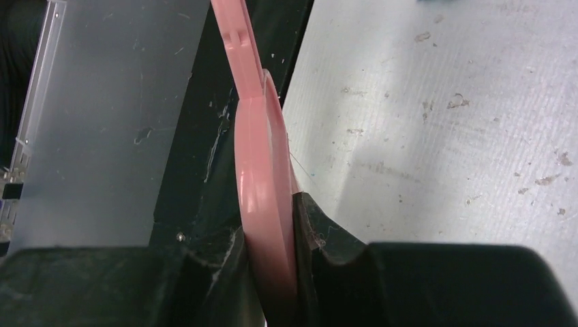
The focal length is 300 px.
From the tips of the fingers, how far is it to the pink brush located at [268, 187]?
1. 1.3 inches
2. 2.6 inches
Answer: 2. 2.6 inches
